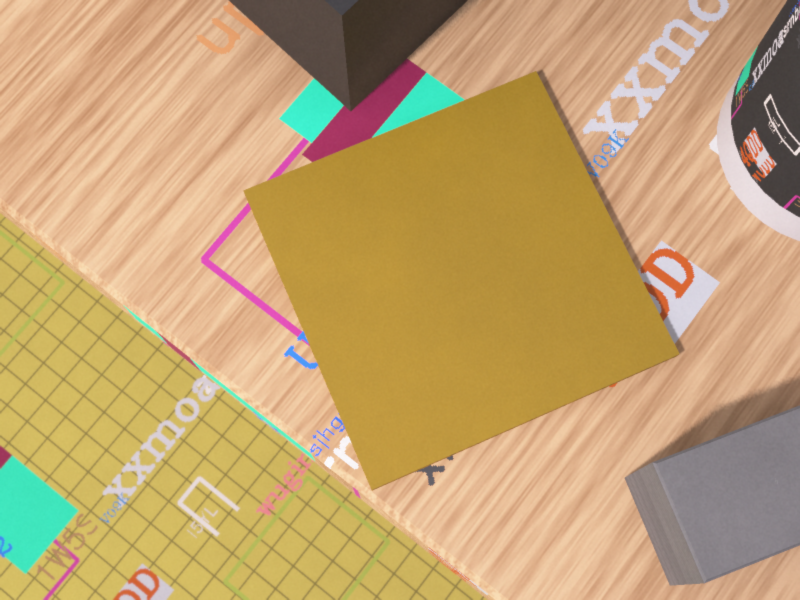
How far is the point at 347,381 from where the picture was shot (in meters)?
0.318

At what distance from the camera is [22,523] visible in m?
0.913

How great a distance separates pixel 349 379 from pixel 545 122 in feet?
0.302

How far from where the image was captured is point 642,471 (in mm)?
292

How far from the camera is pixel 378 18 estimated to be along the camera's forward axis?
30.5cm

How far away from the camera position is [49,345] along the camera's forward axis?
0.947 metres

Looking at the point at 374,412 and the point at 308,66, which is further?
the point at 308,66

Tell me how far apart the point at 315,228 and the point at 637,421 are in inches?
4.02

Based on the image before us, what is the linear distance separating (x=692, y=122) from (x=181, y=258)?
15.0cm

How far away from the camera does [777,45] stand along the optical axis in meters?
0.285

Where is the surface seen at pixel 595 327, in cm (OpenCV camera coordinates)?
(5.3, 0.7, 32.2)

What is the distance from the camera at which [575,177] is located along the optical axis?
13.09 inches

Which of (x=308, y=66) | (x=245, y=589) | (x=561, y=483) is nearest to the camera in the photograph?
(x=561, y=483)

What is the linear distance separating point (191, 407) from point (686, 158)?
65.8 cm

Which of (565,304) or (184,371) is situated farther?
(184,371)

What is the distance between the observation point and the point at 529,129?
1.102 ft

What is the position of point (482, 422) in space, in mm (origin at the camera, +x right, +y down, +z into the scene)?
(22, 33, 315)
